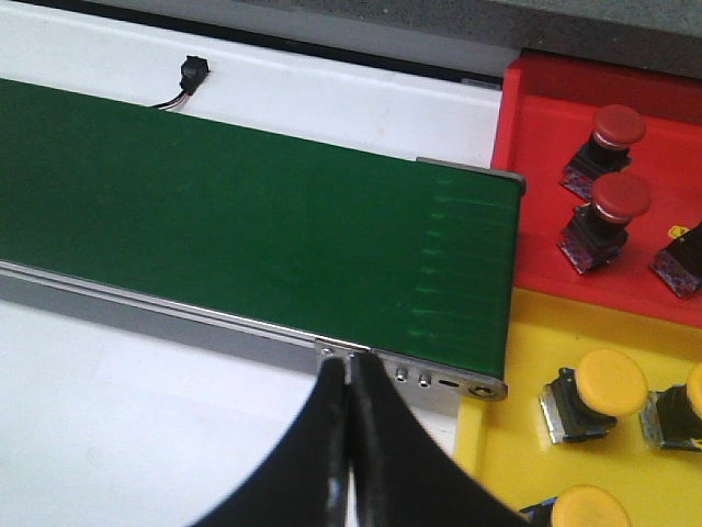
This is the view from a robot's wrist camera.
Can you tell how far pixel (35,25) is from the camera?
582 millimetres.
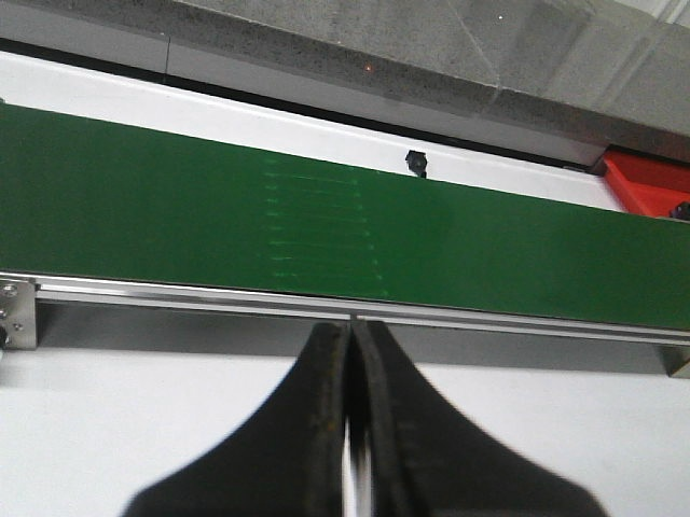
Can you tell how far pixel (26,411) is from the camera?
308 millimetres.
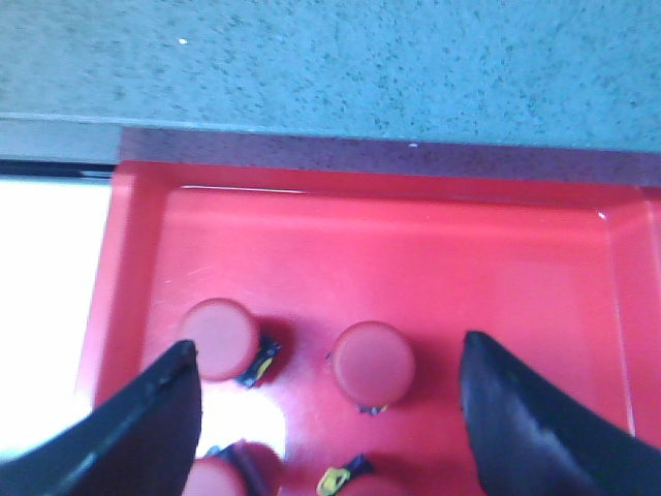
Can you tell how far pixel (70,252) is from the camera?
321 millimetres.
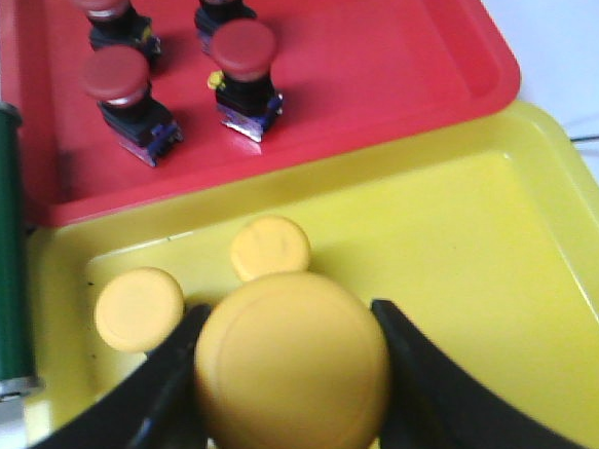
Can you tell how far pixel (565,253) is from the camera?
310 millimetres.
